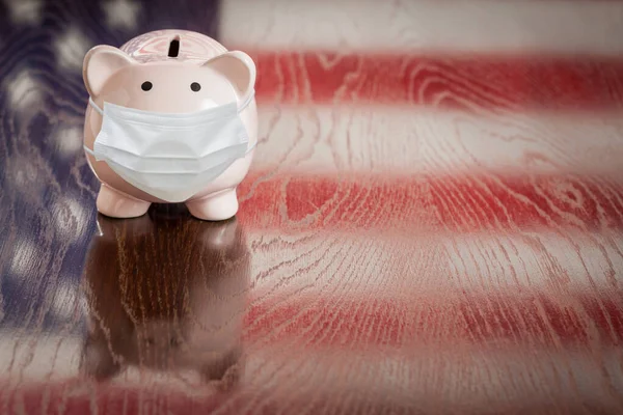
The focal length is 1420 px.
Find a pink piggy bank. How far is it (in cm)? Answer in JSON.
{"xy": [170, 123], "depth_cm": 92.7}
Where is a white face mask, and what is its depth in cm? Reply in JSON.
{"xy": [171, 147], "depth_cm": 93.5}
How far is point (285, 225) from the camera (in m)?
1.016
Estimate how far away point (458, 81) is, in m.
1.357
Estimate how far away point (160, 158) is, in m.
0.936
